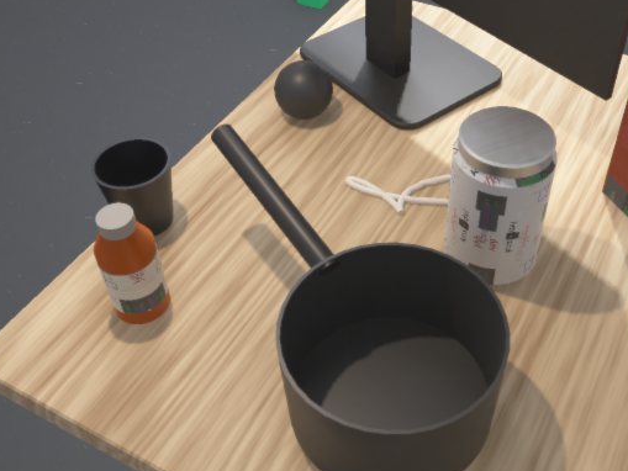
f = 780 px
Query: Tell me how far into the scene the jar at column 500, row 191 sits, measured from the camera. Report lengths in inches. Tell me briefly.
Result: About 24.4 in.
Query: What is the distance between the camera and the ball at column 304, row 89 in inches? Answer in a sentence.
Result: It's about 33.3 in away.
Query: Please report the distance between the lens and the spot at column 327, row 1. Report lengths in inches. Answer in a sentence.
Result: The depth is 96.3 in.
Query: Which one is farther, camera-wise: the spot at column 413, row 17 or the cup at column 133, row 170? Answer in a sentence.
Result: The spot at column 413, row 17 lies farther out.
Query: Next, the distance between the cup at column 133, row 170 and the spot at column 331, row 308. Report lengths in inches. Tell me briefly.
Result: Estimated: 10.3 in.
Query: how far apart the spot at column 468, row 164 and the jar at column 500, row 191
Report lengths in inches. Tell me briefly.
Result: Close to 1.4 in.
Query: How much is the distance from the spot at column 152, row 26 to the ball at column 304, row 89 in inches? Tell me briefly.
Result: About 66.9 in apart.
Query: Checking: how far is the spot at column 413, row 17 from the spot at column 327, row 1 in inches? Answer in a sentence.
Result: That's roughly 59.1 in.
